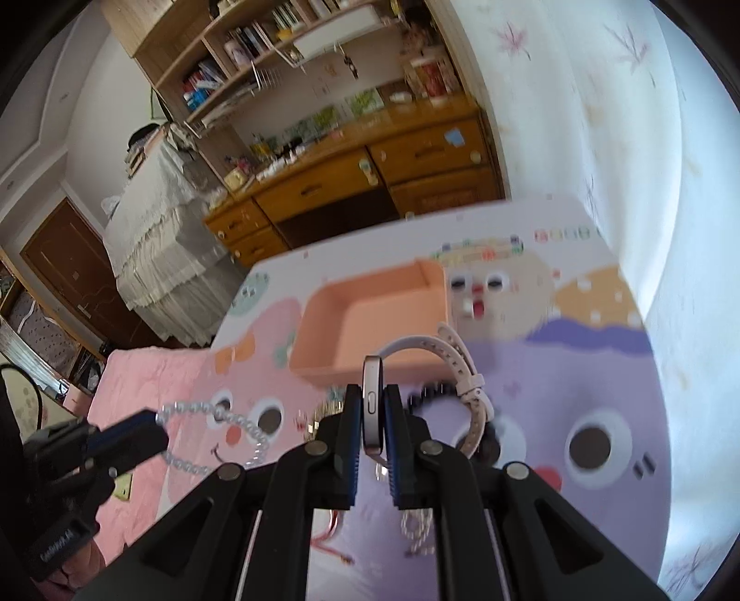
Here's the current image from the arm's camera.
Is the spot at pixel (x=434, y=326) farther from the camera than the spot at pixel (x=554, y=326), or is it the other way around? The spot at pixel (x=434, y=326)
Which one's further back, the spot at pixel (x=555, y=366) or the spot at pixel (x=568, y=169)? The spot at pixel (x=568, y=169)
How far does the spot at pixel (x=314, y=131) lie from the point of view of this shot? Give it in cm. 118 cm
camera to the spot at pixel (x=526, y=268) distance pls
Give it in cm. 30 cm
